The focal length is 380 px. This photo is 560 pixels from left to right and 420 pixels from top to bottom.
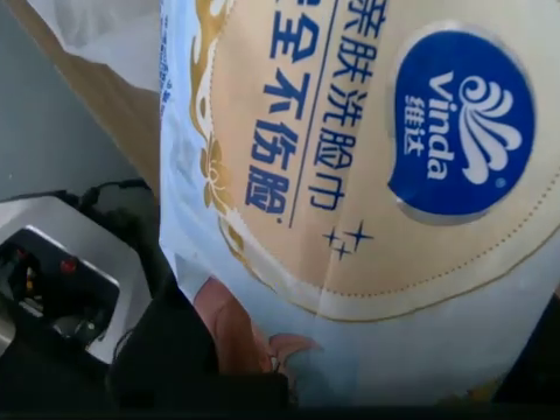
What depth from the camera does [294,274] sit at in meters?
0.063

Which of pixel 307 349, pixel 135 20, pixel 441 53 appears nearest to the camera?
pixel 441 53

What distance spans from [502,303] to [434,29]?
44 mm

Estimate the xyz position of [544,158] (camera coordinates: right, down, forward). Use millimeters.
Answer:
(37, -7, 51)

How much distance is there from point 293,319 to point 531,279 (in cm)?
4.0

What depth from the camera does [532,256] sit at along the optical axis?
0.057 meters

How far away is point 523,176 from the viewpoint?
52mm

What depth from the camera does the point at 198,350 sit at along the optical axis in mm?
74

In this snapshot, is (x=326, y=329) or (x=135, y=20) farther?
(x=135, y=20)

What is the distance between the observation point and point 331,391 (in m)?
0.070

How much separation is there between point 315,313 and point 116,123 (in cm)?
36.0

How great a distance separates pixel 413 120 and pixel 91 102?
38.3 cm

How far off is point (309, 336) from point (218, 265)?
21mm

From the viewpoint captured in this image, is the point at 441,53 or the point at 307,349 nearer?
the point at 441,53

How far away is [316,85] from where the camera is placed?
52mm

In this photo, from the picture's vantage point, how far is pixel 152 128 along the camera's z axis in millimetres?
371

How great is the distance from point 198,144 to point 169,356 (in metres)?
0.041

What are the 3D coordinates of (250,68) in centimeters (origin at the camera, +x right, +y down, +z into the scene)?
(-0.4, -2.0, 5.4)

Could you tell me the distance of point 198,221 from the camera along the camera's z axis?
0.223ft

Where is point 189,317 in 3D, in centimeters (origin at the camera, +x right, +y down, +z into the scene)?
(-1.9, 2.2, 8.0)

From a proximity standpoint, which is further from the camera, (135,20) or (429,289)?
(135,20)

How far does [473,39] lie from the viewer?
4.7 cm

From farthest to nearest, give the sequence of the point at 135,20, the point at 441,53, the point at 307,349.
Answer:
the point at 135,20 → the point at 307,349 → the point at 441,53
